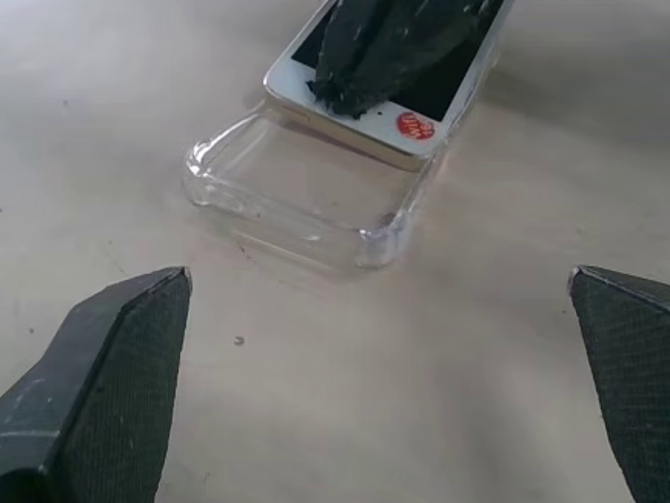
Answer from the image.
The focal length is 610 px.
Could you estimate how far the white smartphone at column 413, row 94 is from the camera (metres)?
0.180 m
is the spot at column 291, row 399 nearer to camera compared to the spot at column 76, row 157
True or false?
true
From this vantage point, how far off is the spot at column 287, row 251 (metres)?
0.145 m
